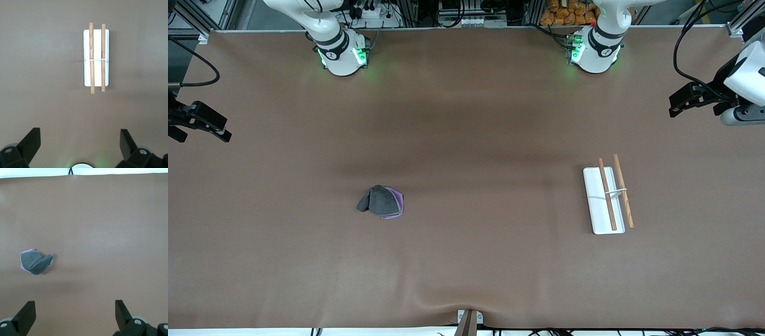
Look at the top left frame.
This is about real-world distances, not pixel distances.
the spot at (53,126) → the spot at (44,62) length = 31.1 cm
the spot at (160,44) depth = 55.4 cm
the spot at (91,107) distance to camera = 63.5 cm
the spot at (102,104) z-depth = 62.7 cm
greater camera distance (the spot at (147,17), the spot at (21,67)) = the spot at (21,67)
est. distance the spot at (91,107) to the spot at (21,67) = 37.0 cm
